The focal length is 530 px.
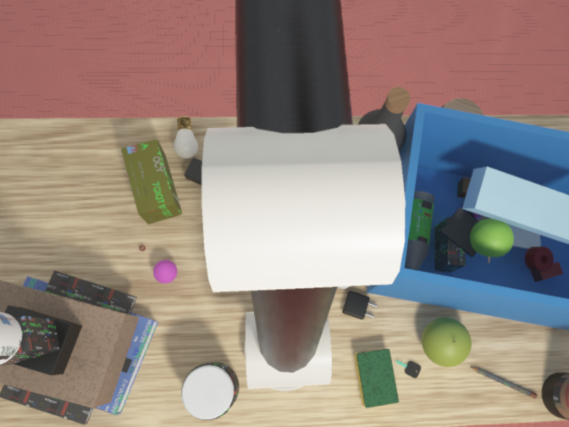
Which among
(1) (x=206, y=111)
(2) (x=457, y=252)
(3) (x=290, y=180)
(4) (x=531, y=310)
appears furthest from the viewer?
(1) (x=206, y=111)

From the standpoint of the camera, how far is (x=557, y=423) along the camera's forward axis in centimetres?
166.6

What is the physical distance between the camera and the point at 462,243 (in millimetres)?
850

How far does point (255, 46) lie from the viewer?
13.43 inches

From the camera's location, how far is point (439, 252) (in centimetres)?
90.6

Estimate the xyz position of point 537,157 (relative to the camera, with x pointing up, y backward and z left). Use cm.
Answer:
(9.1, -83.8, -40.9)

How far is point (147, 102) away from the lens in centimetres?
191.6

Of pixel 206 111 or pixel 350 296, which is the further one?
pixel 206 111

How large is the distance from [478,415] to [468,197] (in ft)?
1.230

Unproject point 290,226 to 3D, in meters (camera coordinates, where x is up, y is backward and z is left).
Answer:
(-0.007, -0.287, -0.003)

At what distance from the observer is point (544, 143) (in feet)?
2.590

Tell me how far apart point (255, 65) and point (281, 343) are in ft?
0.958

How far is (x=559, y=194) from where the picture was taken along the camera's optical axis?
77.3cm

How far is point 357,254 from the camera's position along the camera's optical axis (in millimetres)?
295

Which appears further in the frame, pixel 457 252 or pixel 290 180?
pixel 457 252

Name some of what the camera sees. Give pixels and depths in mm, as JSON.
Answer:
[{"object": "block", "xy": [549, 274], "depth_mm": 901}, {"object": "ball", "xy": [165, 271], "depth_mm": 883}, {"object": "bottle", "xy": [419, 230], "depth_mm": 894}]

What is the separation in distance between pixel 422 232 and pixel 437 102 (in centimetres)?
118.5

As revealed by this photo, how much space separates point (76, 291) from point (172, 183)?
0.236 metres
